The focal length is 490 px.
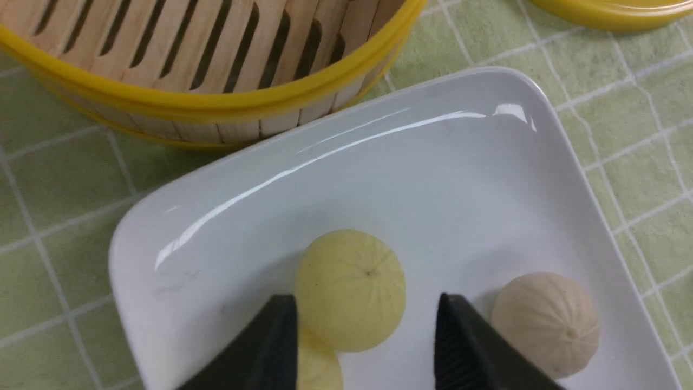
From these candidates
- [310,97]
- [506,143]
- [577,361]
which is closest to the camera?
[310,97]

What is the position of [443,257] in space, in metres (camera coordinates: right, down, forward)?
(0.049, 0.030, 0.258)

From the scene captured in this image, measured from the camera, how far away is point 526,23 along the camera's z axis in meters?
0.290

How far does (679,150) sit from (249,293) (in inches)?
10.45

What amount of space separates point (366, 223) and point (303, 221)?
0.106ft

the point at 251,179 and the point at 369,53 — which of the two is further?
the point at 251,179

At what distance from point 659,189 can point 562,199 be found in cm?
7.2

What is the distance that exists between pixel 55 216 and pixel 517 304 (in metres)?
0.223

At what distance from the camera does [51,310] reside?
0.226 metres

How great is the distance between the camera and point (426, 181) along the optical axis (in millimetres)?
262

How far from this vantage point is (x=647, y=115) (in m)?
0.296

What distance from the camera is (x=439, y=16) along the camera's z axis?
0.281 meters

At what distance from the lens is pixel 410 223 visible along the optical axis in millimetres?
257

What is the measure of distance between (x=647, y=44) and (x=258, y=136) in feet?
0.810

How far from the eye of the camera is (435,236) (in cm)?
25.9

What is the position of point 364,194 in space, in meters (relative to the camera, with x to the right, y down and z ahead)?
(0.008, -0.004, 0.254)

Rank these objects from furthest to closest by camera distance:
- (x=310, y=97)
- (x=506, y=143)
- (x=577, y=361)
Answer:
(x=506, y=143), (x=577, y=361), (x=310, y=97)

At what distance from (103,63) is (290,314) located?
0.175 metres

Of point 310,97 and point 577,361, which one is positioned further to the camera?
point 577,361

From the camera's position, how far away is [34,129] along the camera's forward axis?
235 mm

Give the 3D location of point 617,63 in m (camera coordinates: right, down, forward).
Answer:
(0.162, -0.084, 0.298)

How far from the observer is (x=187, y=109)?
7.41 inches

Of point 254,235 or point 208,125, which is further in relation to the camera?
point 254,235
